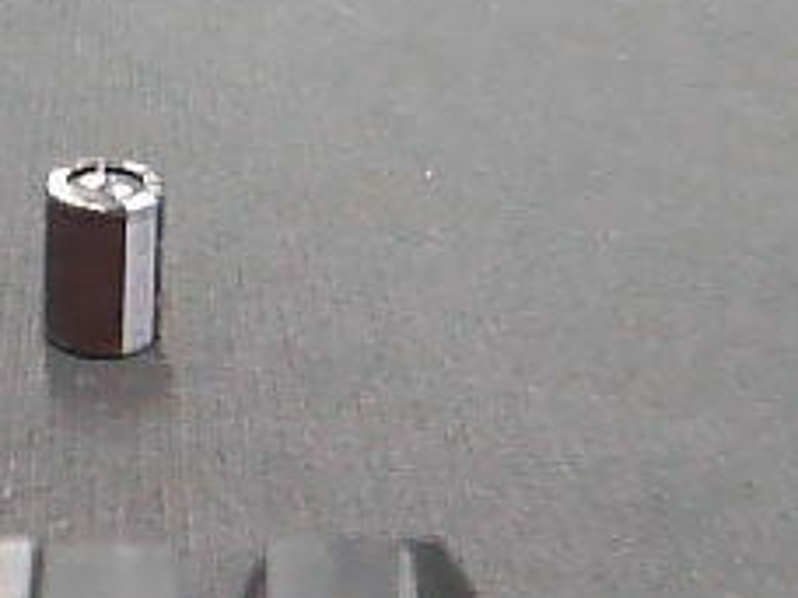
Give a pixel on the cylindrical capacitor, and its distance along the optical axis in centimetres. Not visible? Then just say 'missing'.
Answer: x=106, y=264, 42cm
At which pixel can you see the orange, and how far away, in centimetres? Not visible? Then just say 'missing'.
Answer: missing
